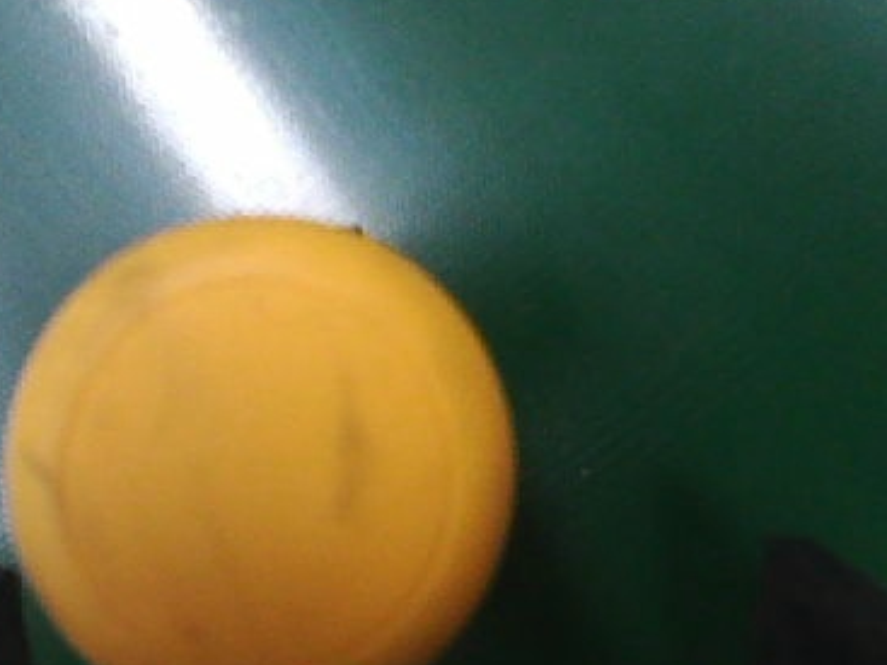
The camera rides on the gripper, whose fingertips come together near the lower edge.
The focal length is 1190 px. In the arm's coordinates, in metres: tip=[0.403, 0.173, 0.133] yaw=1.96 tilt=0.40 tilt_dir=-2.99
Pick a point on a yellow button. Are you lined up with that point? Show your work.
Yellow button: pixel (262, 424)
Spot straight below the gripper: (412, 649)
Error right in the image ≈ -0.014 m
Error up in the image ≈ 0.023 m
Image right, in the arm's axes = (cos(yaw), sin(yaw)) = (cos(1.96), sin(1.96)) = (-0.379, 0.925)
Image up, in the arm's axes = (-sin(yaw), cos(yaw)) = (-0.925, -0.379)
Move = error right × image right + error up × image up = -0.014 × (-0.379, 0.925) + 0.023 × (-0.925, -0.379) = (-0.016, -0.022) m
Target = tip + move = (0.403, 0.173) + (-0.016, -0.022) = (0.387, 0.151) m
Length of the move = √((-0.016)² + (-0.022)²) = 0.027 m
Lined up (within 0.02 m)? 0.027 ≥ 0.02, so no
